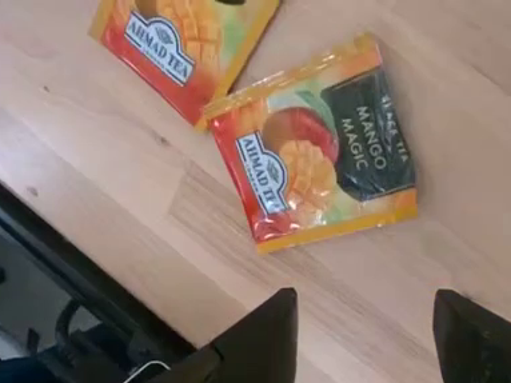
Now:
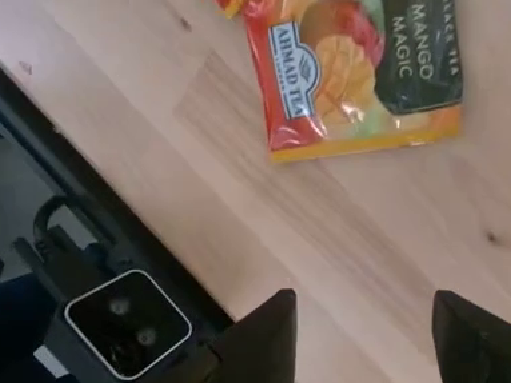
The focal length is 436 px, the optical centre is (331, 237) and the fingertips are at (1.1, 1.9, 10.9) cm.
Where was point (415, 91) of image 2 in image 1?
[373, 179]
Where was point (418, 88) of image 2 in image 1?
[375, 177]
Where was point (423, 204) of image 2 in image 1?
[401, 275]
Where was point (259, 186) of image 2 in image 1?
[252, 273]
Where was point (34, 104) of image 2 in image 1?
[43, 220]
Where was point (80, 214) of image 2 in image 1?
[97, 313]
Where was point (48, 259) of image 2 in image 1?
[72, 364]
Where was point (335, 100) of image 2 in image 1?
[304, 195]
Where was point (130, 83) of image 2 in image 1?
[124, 195]
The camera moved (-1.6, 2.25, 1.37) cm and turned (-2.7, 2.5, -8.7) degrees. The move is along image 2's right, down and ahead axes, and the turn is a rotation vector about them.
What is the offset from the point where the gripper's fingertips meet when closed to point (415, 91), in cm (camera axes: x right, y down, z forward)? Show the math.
Same point in image 1: (373, 179)
Lens distortion: small
With the camera's turn undone = (373, 179) rotated by (2.7, -2.5, 8.7) degrees = (364, 164)
Shift in y = 164 − 91 = 73 px
Pixels from centre = 164 − 237 = -73 px
Depth = (focal length × move down − pixels from centre × move ahead) / shift = (436 × 2.25 − (-73) × 1.37) / 73 = (981 − (-100.01)) / 73 = 1081.01 / 73 = 14.8 cm
Right of the camera = (x − centre x) × depth / focal length = (415 − 331) × 14.8 / 436 = 2.9 cm
Down from the camera = (y − centre y) × depth / focal length = (91 − 237) × 14.8 / 436 = -5.0 cm
From the fingertips = (right, down, depth) − fingertips = (2.9, -5.0, 14.8) − (1.1, 1.9, 10.9) = (1.8, -6.9, 3.9) cm
Between the fingers? no
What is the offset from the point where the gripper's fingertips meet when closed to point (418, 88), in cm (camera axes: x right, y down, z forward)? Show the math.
Same point in image 1: (375, 177)
Lens distortion: small
With the camera's turn undone = (375, 177) rotated by (2.7, -2.5, 8.7) degrees = (366, 162)
Shift in y = 162 − 88 = 74 px
Pixels from centre = 162 − 237 = -75 px
Depth = (focal length × move down − pixels from centre × move ahead) / shift = (436 × 2.25 − (-75) × 1.37) / 74 = (981 − (-102.75)) / 74 = 1083.75 / 74 = 14.6 cm
Right of the camera = (x − centre x) × depth / focal length = (418 − 331) × 14.6 / 436 = 2.9 cm
Down from the camera = (y − centre y) × depth / focal length = (88 − 237) × 14.6 / 436 = -5.0 cm
From the fingertips = (right, down, depth) − fingertips = (2.9, -5.0, 14.6) − (1.1, 1.9, 10.9) = (1.8, -6.9, 3.7) cm
Between the fingers? no
